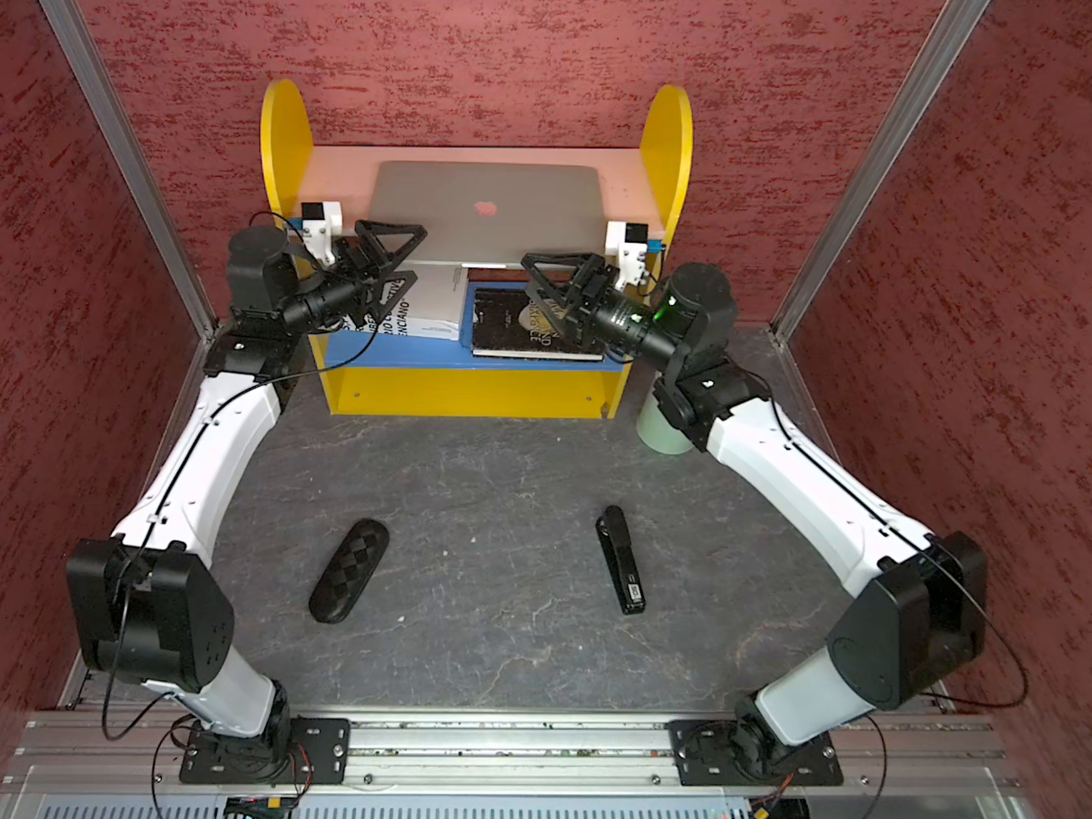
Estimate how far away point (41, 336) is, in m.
0.795
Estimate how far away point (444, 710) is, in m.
0.791
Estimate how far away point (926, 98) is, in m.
0.882
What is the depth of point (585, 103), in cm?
91.2
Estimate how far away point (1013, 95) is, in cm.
75.1
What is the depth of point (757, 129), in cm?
95.0
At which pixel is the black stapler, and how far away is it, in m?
(618, 544), 0.898 m
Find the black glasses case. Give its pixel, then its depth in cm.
(348, 574), 86.8 cm
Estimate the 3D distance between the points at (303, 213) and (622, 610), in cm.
68.8
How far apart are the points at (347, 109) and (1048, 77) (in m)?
0.893
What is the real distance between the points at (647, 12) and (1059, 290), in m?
0.600
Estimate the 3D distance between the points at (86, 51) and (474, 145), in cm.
56.1
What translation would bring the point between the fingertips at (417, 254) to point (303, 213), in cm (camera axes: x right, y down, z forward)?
-12.9, -4.1, -2.9
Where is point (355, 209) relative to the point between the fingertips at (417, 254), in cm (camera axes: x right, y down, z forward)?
-8.9, -7.7, 8.1
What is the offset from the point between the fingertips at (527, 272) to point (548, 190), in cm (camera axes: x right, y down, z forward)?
4.0, -13.0, 11.1
